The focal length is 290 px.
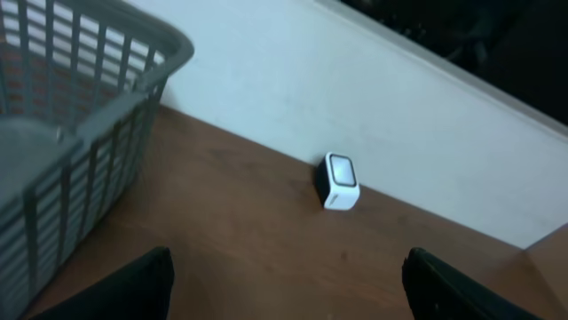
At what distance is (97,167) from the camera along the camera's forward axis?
0.288m

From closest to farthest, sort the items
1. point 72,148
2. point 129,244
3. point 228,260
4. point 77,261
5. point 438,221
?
point 72,148 < point 77,261 < point 129,244 < point 228,260 < point 438,221

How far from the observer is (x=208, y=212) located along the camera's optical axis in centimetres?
54.0

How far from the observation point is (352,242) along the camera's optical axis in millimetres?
641

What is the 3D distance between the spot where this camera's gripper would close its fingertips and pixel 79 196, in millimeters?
274

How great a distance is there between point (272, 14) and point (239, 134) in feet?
1.001

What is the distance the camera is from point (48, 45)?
401 millimetres

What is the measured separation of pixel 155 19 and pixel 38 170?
271 millimetres

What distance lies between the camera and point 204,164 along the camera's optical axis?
62.4cm

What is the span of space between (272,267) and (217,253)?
0.325ft

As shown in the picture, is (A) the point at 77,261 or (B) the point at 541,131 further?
(B) the point at 541,131

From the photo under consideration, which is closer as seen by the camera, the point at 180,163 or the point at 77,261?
the point at 77,261

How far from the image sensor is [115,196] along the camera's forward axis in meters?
0.419

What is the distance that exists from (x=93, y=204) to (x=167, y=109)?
41.8 centimetres

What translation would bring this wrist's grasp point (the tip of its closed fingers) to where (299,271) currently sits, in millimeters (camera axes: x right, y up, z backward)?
(26, -172, -435)

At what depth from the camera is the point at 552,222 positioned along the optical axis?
92.5cm

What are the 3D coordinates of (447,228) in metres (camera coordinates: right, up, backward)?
(0.482, -0.203, -0.853)

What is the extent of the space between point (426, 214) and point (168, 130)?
2.470 feet

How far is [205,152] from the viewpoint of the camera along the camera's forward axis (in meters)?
0.656

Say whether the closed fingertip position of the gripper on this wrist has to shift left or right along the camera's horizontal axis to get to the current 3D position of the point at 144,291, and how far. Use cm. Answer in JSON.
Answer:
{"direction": "left", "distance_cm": 3.9}

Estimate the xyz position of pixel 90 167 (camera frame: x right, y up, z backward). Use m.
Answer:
(-0.185, -0.007, -0.271)

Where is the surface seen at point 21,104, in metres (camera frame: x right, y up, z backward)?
(-0.423, 0.088, -0.457)

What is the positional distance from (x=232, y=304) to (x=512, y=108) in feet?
2.480

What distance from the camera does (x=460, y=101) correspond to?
67.7 cm

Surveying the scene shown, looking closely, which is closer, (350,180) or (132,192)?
(132,192)

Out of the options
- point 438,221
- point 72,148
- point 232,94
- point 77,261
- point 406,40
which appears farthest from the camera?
point 438,221

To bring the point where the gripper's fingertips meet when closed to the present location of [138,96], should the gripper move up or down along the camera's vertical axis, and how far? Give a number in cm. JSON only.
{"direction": "up", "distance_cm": 9.1}
